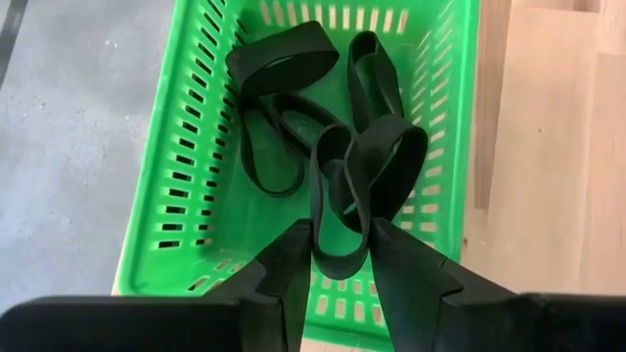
Input: Could you work out the full three-part move from my fingertips to the green basket at [197, 147]? [mm] A rough figure will do. Return JSON. Use signs: + is left and up and forward.
Output: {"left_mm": 61, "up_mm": 21, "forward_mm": 37}
